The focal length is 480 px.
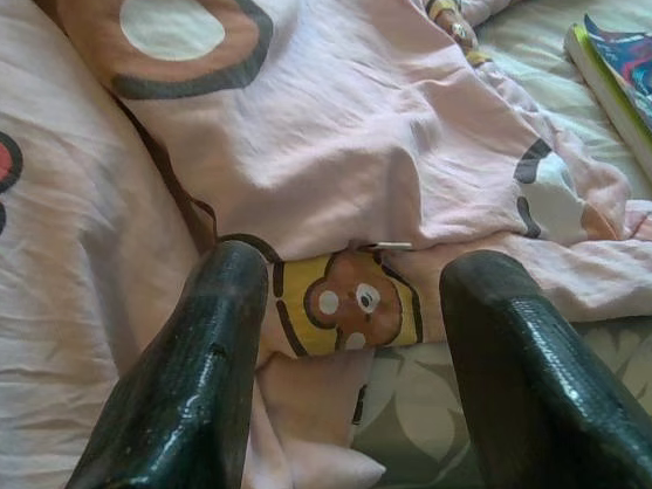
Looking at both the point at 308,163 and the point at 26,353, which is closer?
the point at 26,353

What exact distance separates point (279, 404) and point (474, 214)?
0.407ft

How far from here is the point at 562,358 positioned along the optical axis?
0.205ft

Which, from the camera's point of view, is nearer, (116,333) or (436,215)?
(116,333)

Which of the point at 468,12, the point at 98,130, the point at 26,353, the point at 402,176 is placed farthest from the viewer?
the point at 468,12

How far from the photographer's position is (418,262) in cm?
21.4

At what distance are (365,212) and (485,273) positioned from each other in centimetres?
11.3

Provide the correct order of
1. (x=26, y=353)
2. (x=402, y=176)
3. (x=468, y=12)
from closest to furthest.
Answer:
(x=26, y=353) → (x=402, y=176) → (x=468, y=12)

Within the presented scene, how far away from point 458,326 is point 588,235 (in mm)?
173

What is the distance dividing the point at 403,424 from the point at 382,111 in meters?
0.16

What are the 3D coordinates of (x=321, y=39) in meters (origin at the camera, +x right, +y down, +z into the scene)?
(-0.003, -0.119, 0.273)

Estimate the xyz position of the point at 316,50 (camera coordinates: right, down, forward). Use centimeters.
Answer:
(-0.5, -10.6, 25.9)

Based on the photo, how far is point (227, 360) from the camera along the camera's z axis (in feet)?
0.21

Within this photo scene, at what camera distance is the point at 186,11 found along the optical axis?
20.8 centimetres

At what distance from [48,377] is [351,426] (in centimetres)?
12.6

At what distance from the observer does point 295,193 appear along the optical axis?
0.619 ft

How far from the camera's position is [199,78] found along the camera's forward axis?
192 millimetres

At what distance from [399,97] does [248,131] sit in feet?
0.37

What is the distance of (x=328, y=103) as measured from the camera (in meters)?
0.23

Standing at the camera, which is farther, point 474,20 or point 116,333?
point 474,20

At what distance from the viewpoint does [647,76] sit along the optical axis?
0.33m

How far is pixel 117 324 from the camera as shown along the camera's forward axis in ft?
0.55

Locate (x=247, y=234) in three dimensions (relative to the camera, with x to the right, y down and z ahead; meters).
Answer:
(-0.031, -0.004, 0.185)
